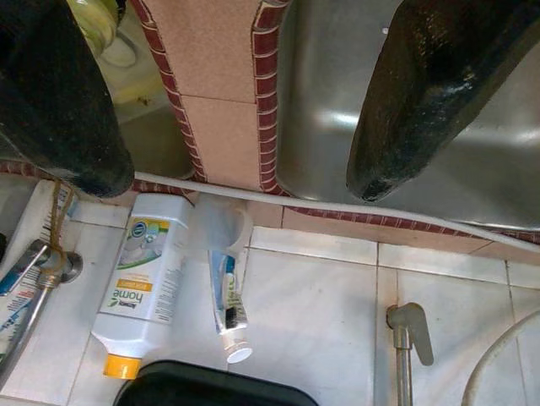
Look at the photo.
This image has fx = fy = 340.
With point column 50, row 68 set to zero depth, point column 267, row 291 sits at 16.8 inches.
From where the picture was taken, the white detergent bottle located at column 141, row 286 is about 16.2 inches away.
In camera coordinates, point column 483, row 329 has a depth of 18.5 inches.
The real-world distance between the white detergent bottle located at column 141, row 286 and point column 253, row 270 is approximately 6.4 inches.
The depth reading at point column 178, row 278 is 17.9 inches.
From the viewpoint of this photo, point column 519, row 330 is 17.5 inches away.
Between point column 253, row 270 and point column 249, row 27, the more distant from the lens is point column 253, row 270.
